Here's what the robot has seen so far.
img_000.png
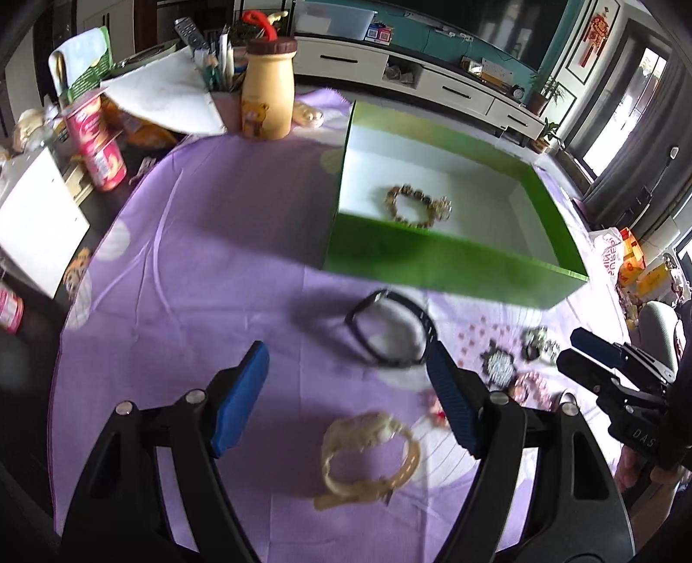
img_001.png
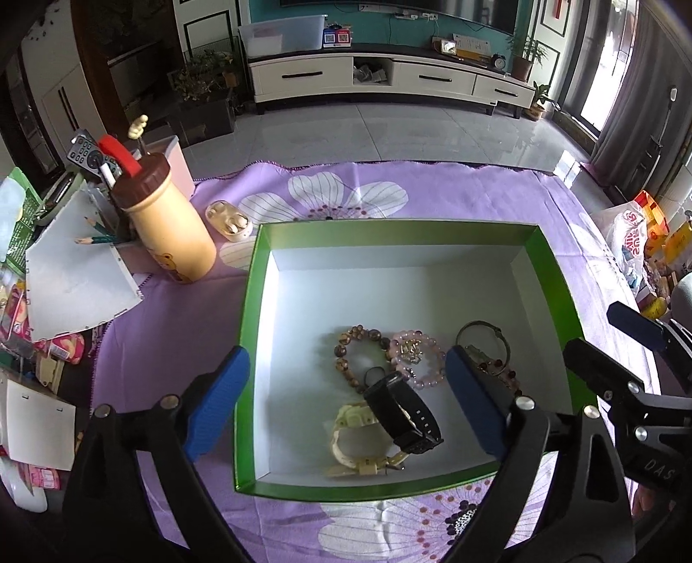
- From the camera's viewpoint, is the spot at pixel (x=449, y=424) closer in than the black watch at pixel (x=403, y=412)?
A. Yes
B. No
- B
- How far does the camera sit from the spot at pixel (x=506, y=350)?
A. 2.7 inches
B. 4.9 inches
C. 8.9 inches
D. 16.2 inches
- C
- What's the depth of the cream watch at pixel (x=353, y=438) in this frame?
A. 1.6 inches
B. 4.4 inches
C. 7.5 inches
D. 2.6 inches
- C
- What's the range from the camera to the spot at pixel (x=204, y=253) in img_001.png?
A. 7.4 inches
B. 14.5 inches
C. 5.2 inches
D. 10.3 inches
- D
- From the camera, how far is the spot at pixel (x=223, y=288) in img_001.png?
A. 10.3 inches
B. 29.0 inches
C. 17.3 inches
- A
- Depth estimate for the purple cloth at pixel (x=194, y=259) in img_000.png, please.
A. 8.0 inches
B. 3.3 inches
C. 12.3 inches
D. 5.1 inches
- A
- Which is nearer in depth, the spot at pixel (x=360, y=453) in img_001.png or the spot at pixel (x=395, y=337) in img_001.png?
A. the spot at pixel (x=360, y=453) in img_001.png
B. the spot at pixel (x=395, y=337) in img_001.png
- A
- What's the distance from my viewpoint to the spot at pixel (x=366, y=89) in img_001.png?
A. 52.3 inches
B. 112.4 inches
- A
